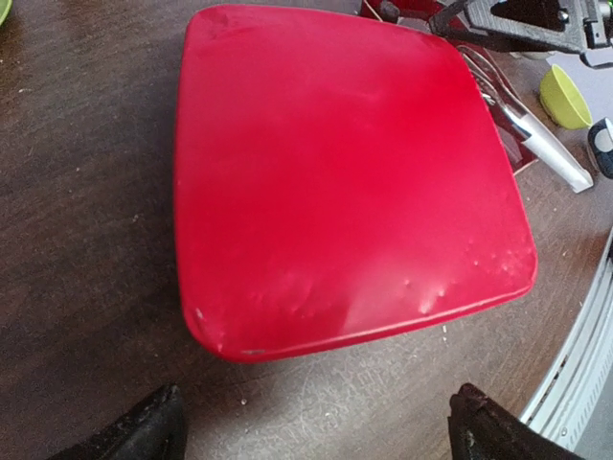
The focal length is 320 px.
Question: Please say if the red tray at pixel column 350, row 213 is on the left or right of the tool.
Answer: Right!

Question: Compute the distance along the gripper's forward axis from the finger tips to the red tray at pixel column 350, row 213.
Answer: The red tray at pixel column 350, row 213 is 54 mm ahead.

